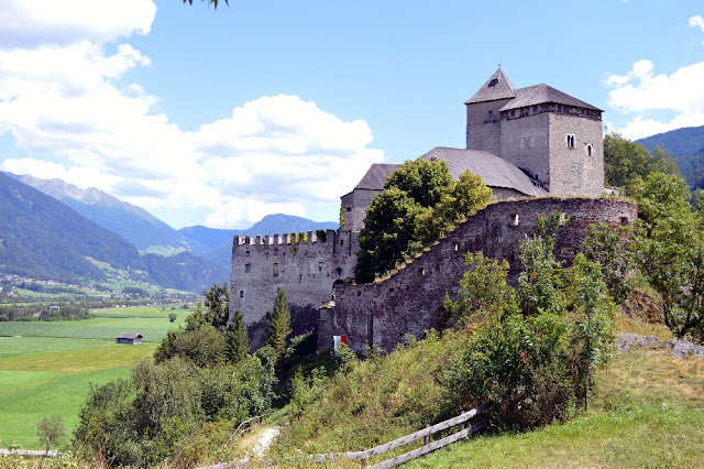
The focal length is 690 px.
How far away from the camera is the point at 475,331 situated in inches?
930

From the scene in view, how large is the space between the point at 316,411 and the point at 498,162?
37199 millimetres

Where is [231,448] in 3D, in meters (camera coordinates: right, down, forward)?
(-3.57, 6.35, 20.53)

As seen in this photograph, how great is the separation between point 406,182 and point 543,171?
1835 centimetres

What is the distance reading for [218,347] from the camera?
58.0 metres

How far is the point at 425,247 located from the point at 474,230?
25.5 feet

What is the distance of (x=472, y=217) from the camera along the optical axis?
32.0m

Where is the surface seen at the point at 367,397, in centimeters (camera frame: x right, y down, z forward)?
(56, 576, 2442)

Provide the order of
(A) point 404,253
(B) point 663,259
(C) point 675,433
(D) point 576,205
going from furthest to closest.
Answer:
1. (A) point 404,253
2. (D) point 576,205
3. (B) point 663,259
4. (C) point 675,433

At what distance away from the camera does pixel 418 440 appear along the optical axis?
1839cm

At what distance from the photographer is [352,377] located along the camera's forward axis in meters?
29.5

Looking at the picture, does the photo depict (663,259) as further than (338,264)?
No

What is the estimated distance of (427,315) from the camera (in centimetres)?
3350

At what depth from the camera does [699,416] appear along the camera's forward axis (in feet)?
52.6

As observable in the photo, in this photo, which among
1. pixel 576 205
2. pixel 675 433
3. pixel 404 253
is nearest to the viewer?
pixel 675 433

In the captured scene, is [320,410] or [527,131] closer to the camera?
[320,410]

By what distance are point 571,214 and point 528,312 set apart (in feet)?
19.2

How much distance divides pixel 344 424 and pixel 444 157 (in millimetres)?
36099

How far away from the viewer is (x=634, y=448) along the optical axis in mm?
14719

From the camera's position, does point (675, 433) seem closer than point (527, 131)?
Yes

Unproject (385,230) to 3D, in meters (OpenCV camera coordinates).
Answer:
(2.19, -0.25, 45.25)

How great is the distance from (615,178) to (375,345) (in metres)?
46.6

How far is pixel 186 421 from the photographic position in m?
38.8
